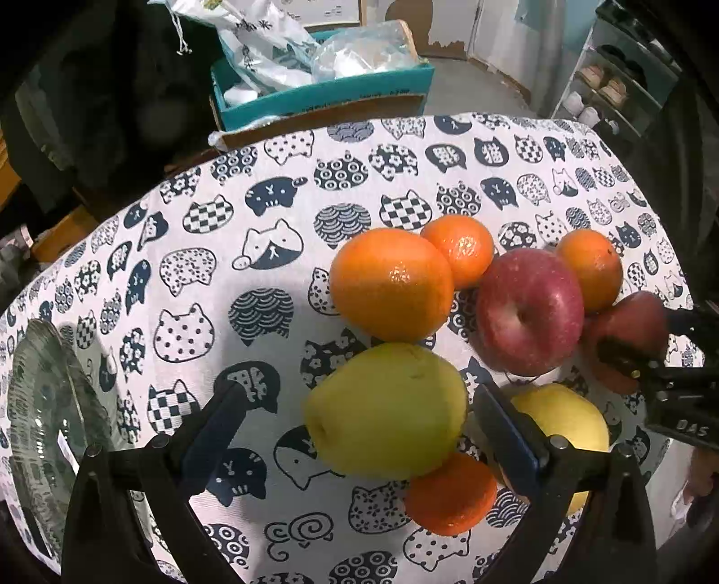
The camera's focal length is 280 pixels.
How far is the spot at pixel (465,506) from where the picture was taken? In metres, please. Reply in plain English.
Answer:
The photo places the spot at pixel (465,506) at a depth of 0.091 meters.
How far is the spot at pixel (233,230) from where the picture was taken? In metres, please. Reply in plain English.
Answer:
The photo places the spot at pixel (233,230) at a depth of 0.176 meters.
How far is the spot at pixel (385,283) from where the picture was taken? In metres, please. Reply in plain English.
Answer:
The photo places the spot at pixel (385,283) at a depth of 0.116 meters.
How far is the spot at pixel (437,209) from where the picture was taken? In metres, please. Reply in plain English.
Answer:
The photo places the spot at pixel (437,209) at a depth of 0.198 meters.
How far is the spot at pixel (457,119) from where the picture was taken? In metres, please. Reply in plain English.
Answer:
The photo places the spot at pixel (457,119) at a depth of 0.210 meters.
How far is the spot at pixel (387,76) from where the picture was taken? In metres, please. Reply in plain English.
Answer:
The photo places the spot at pixel (387,76) at a depth of 0.309 meters.
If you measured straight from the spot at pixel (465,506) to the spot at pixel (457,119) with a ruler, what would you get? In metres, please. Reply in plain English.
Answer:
The distance separating the spot at pixel (465,506) and the spot at pixel (457,119) is roughly 0.297 meters.
